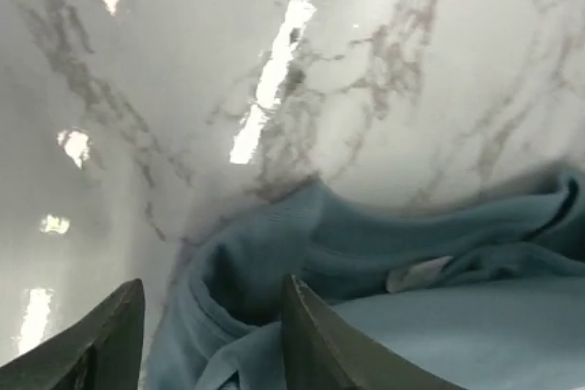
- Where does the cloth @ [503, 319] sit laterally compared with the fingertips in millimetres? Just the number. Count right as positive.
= 105
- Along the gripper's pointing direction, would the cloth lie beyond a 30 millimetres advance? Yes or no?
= No.
